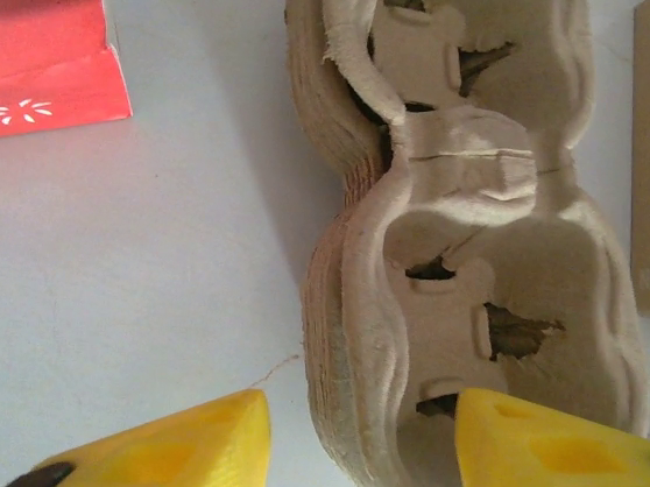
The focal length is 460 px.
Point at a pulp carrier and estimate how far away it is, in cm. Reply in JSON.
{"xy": [494, 254], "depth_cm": 16.5}
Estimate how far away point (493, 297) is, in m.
0.174
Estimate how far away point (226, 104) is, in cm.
19.9
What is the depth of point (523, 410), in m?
0.079
